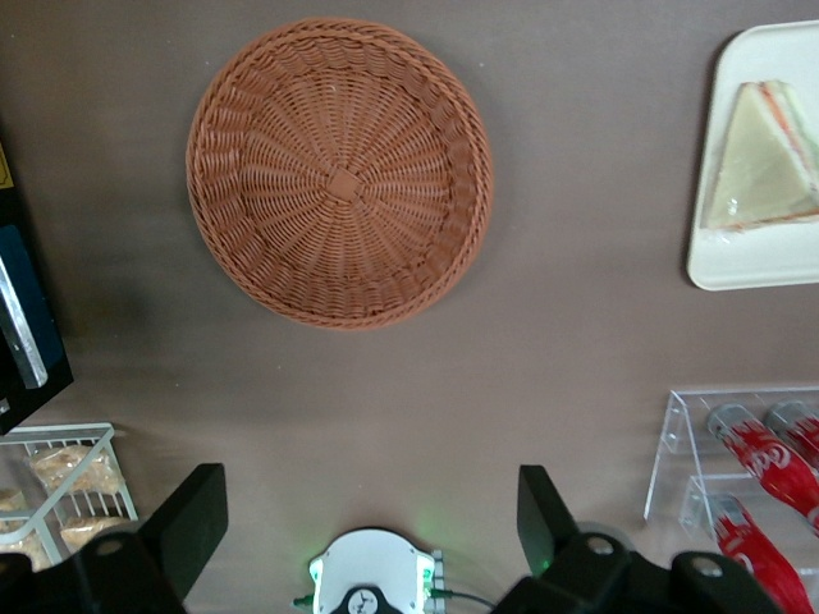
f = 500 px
Carrying the basket at 339,165 to the sandwich means a horizontal move to the right in the frame.
Which way the tray at 777,255 moves to reach the basket at 339,165, left or right in the image: left.
